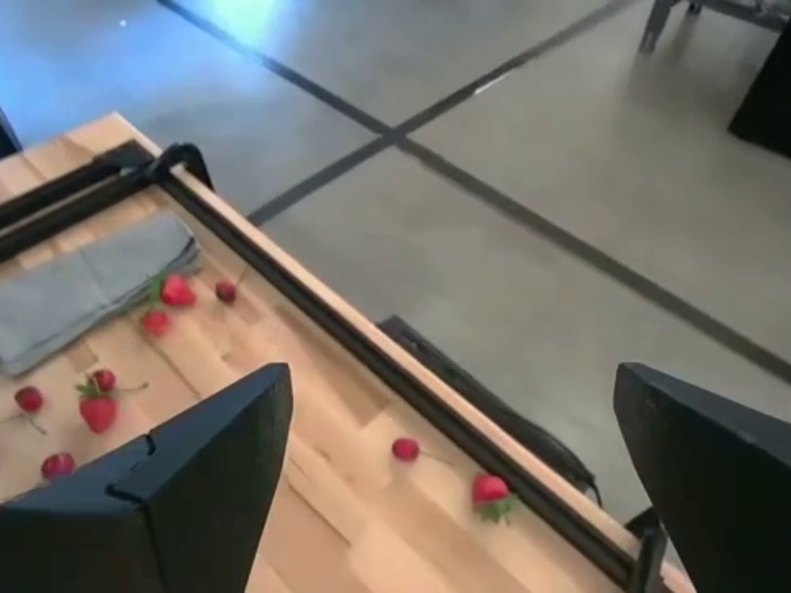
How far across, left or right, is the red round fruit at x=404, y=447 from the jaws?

0.022 metres left.

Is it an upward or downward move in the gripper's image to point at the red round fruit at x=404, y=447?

Down.

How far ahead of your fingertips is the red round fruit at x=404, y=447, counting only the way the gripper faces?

Around 0.316 metres.

